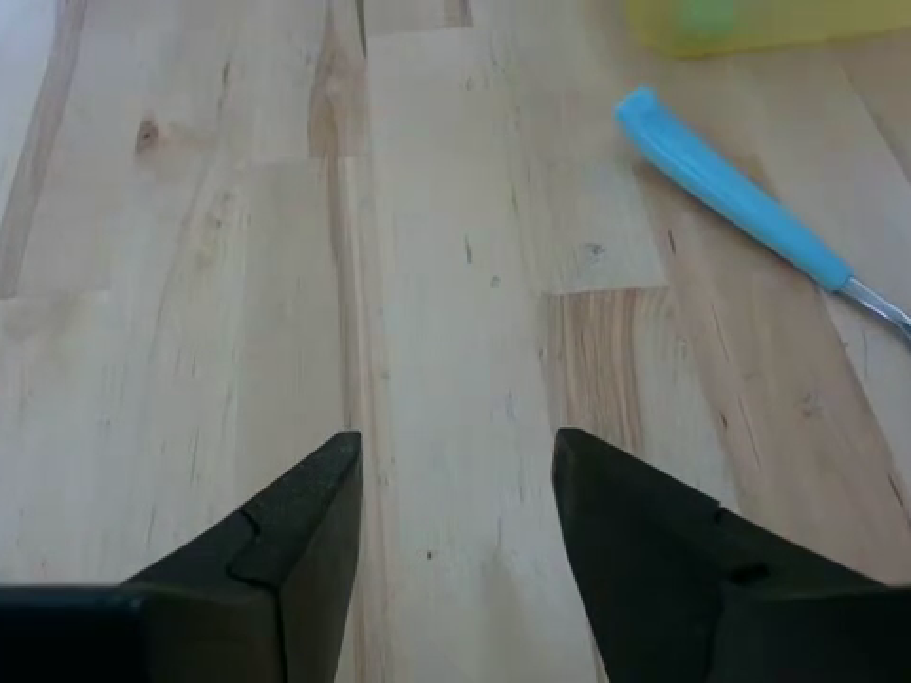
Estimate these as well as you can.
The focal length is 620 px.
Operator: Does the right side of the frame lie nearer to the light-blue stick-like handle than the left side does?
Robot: yes
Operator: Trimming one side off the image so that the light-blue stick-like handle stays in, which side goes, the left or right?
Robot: left
